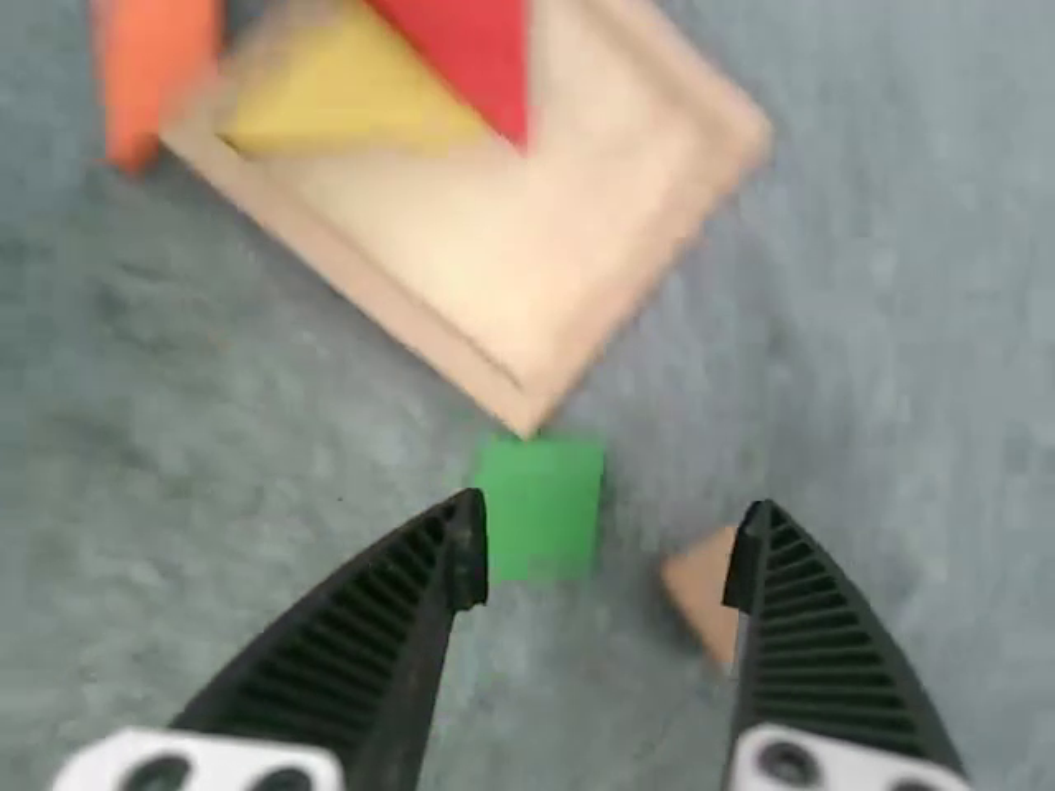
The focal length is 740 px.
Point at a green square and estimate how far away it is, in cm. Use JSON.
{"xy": [539, 485], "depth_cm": 20.0}
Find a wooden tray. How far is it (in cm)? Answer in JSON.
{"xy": [503, 259], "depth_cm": 20.9}
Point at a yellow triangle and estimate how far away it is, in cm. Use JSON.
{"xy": [350, 86], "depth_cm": 19.4}
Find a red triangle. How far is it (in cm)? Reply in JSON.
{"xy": [470, 40], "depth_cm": 20.2}
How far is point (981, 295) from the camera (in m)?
0.251
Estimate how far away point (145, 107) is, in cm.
18.2
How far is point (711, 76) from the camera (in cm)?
22.2
